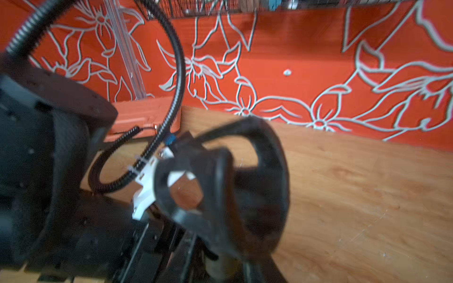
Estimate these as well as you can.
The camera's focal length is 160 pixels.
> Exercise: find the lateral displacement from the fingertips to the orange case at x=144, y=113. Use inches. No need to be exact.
Probably 9 inches left.
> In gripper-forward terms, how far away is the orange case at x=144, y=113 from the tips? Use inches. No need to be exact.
Around 15 inches to go.
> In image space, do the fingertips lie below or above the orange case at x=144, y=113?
The fingertips appear below the orange case at x=144, y=113 in the picture.
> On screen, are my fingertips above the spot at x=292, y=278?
Yes.
